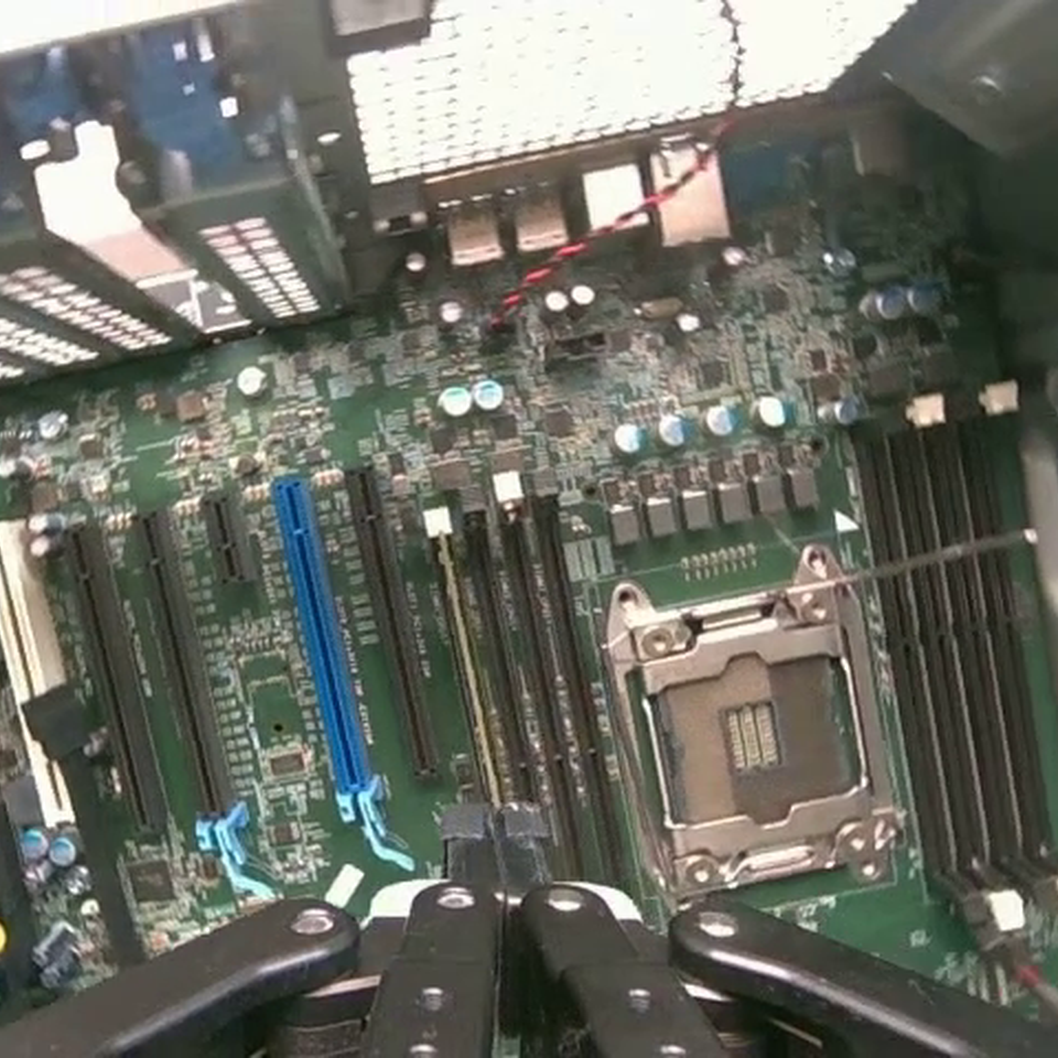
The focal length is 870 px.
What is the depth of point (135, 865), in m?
0.26
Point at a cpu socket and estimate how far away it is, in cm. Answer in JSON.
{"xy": [750, 732], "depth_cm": 25.3}
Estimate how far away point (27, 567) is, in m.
0.24
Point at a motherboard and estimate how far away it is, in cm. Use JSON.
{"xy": [655, 556], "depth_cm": 25.0}
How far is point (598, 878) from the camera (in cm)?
25.3
